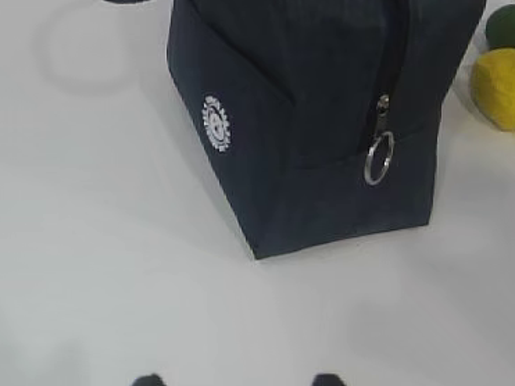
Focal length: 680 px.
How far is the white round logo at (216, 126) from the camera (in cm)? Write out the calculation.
Actual size: about 3.3 cm
Opposite edges: (209, 95), (223, 151)
Size in the image = sqrt((223 - 209)^2 + (151 - 95)^2) = 58 px
Depth = focal length * actual size / size in the image = 680 * 3.3 / 58 = 38.7 cm
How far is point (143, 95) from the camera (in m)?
0.51
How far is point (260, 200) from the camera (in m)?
0.39
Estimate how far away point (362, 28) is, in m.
0.31
